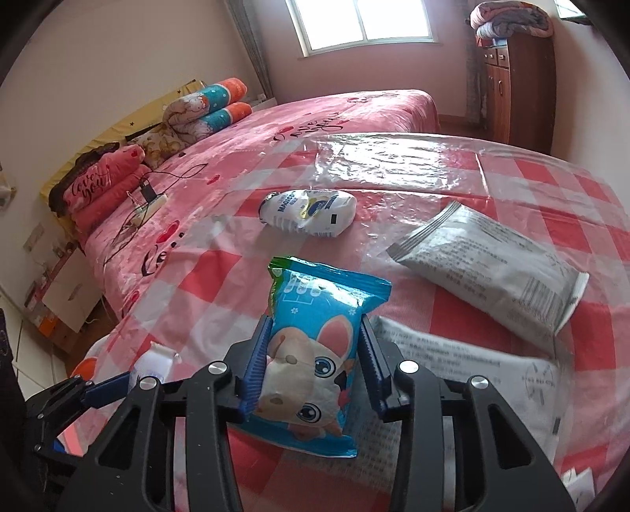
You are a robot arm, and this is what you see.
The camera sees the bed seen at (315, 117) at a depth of 36 in.
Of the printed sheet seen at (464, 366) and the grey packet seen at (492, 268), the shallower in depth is the printed sheet.
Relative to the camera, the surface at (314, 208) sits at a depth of 8 in.
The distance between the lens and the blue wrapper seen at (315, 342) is 4 in.
